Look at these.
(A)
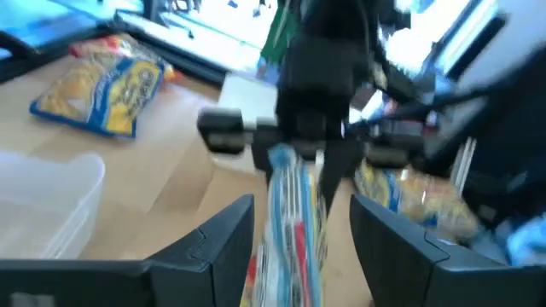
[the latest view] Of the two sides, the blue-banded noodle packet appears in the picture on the left.
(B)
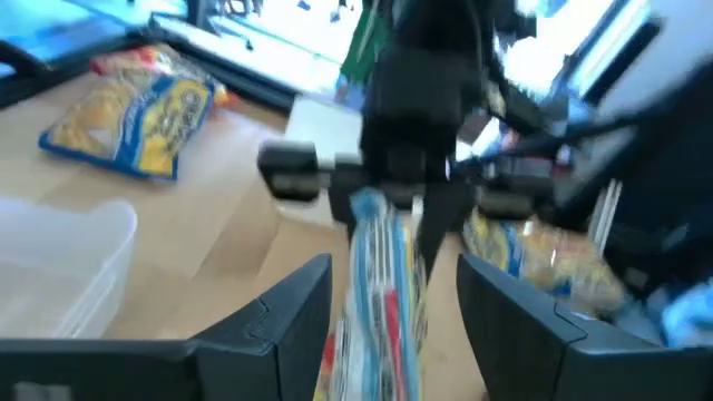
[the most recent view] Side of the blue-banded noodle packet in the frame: left.
